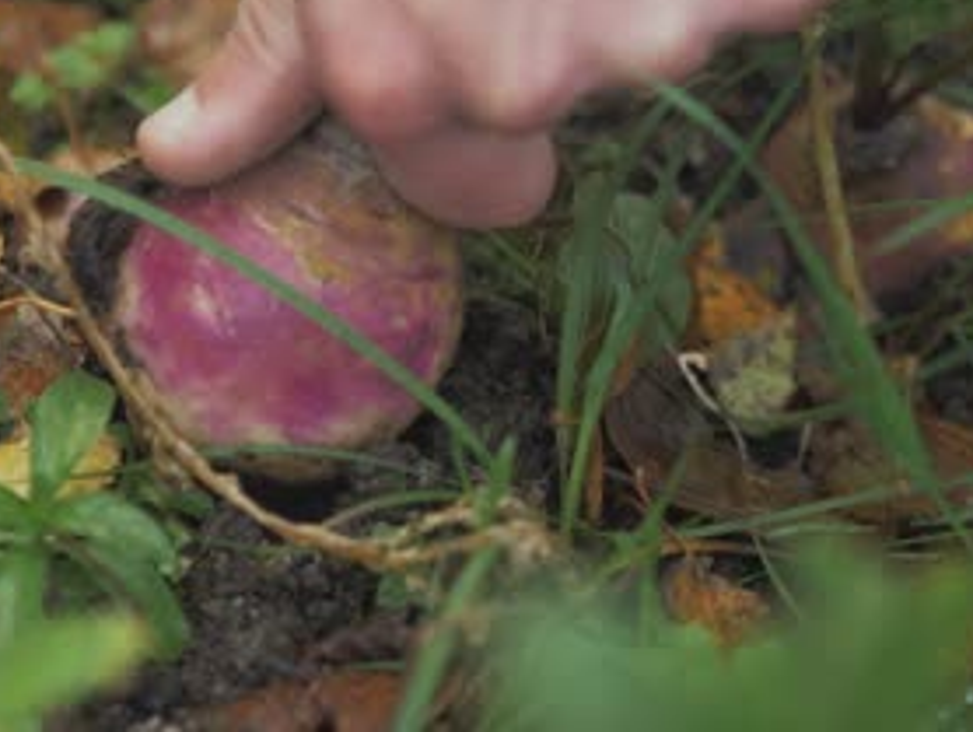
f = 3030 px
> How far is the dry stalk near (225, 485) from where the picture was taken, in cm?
Approximately 54.8 centimeters.
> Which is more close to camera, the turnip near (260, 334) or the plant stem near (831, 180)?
The turnip is nearer.
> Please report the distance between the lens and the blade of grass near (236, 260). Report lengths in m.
Estimated at 0.538 meters.
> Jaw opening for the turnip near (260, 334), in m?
0.068 meters wide.
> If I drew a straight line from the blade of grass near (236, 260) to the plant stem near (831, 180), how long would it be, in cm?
Approximately 16.0 centimeters.
